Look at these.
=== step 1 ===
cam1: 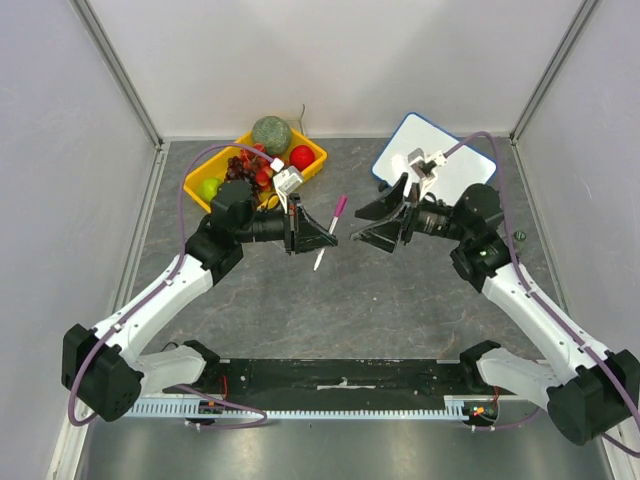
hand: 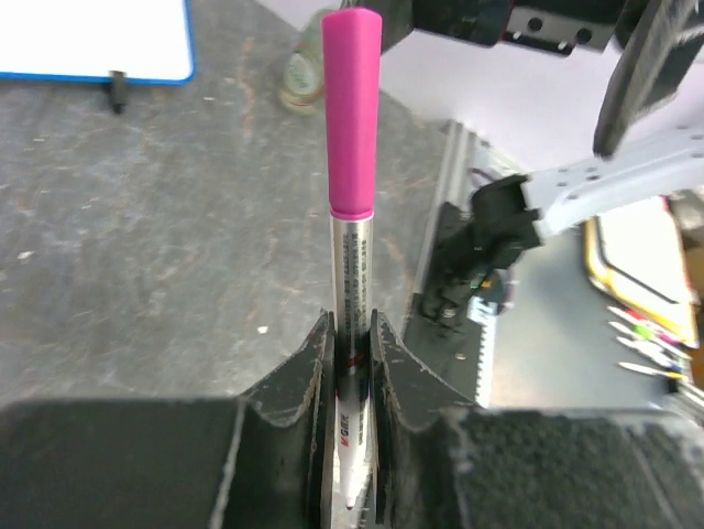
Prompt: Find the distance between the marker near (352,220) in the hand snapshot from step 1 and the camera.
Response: Looks like 10.4 centimetres.

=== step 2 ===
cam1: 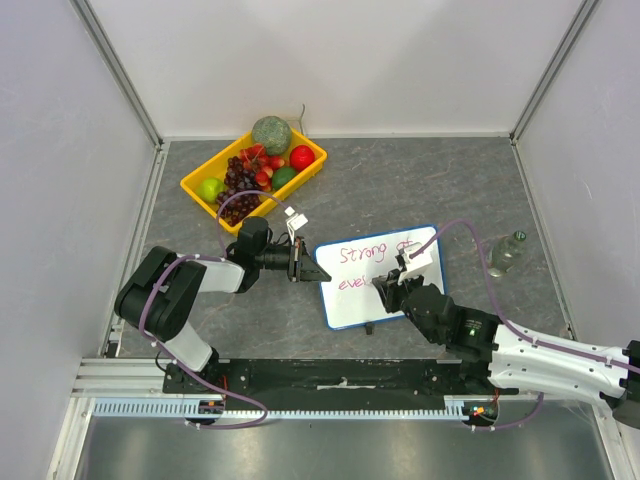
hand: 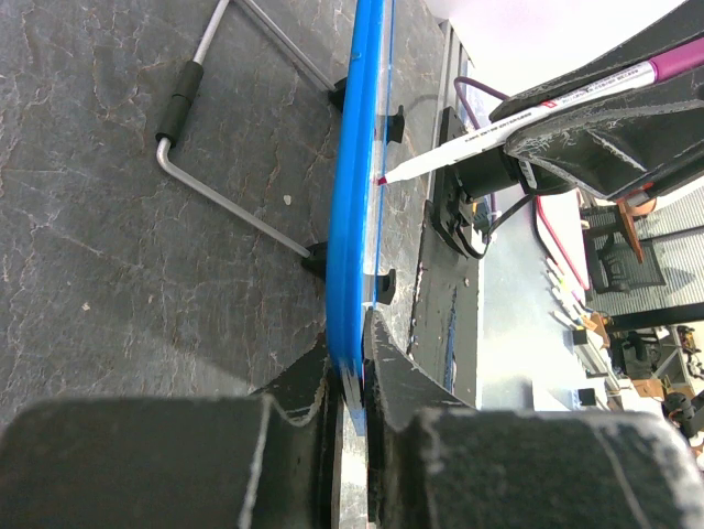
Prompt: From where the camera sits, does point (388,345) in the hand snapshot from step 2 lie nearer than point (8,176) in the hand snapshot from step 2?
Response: Yes.

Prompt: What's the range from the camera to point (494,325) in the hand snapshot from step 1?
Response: I'd estimate 58.5 centimetres.

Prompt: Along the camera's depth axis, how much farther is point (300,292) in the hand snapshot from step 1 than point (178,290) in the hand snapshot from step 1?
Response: The gap is 6.4 centimetres.

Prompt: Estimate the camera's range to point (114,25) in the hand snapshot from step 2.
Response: Approximately 20.6 centimetres.

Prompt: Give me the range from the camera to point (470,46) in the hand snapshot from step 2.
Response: Maybe 70.3 centimetres.

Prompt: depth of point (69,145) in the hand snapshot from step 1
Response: It's about 40.4 centimetres away.

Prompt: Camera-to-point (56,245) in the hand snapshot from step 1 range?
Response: Estimated at 36.1 centimetres.

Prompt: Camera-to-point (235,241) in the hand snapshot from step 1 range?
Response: About 44.6 centimetres from the camera.

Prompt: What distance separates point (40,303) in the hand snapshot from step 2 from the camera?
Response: Approximately 15.5 centimetres.

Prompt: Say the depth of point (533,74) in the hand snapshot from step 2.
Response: It's about 74.3 centimetres away.

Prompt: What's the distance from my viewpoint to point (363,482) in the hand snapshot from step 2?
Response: It's roughly 26.8 centimetres from the lens.

